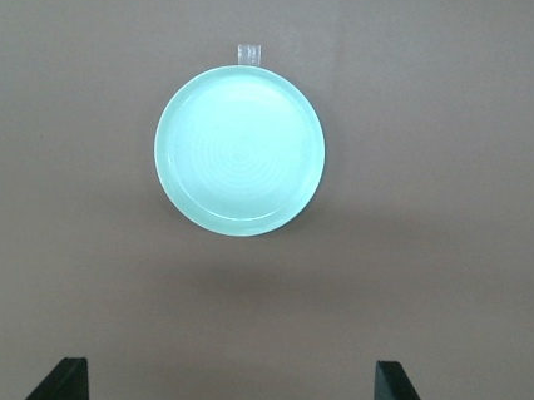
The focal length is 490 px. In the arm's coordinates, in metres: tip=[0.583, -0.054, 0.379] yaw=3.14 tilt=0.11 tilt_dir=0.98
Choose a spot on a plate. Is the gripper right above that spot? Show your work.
Plate: at (238, 147)
Going straight down, the gripper lands at: (274, 182)
Offset right in the picture ~ -0.039 m
Offset up in the picture ~ 0.039 m
Picture right, in the arm's axes = (cos(yaw), sin(yaw)) = (cos(3.14), sin(3.14)) = (-1.000, 0.002)
Picture up, in the arm's axes = (-sin(yaw), cos(yaw)) = (-0.002, -1.000)
Move = offset right * picture right + offset up * picture up = -0.039 * (-1.000, 0.002) + 0.039 * (-0.002, -1.000) = (0.039, -0.039) m
Target = tip + move = (0.583, -0.054) + (0.039, -0.039) = (0.622, -0.093) m
Length of the move = sqrt(0.039**2 + (-0.039)**2) = 0.055 m
Lined up (within 0.02 m)? 0.055 >= 0.02, so no
